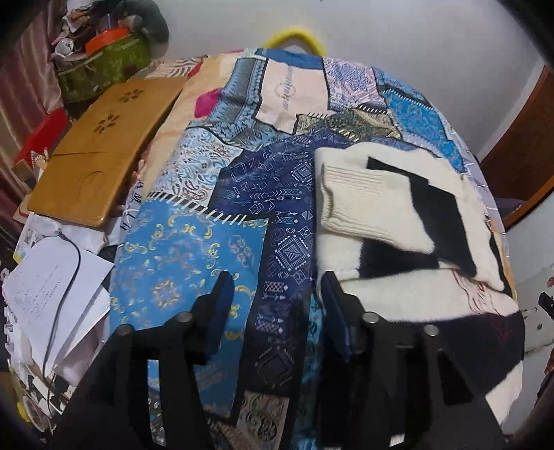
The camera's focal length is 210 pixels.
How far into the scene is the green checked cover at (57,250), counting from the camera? I'd need a view that shows the green checked cover, and this one doesn't.
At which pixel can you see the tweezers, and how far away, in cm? I don't see any tweezers in this image.
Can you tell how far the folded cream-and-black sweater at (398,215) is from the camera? 19.5 cm from the camera.
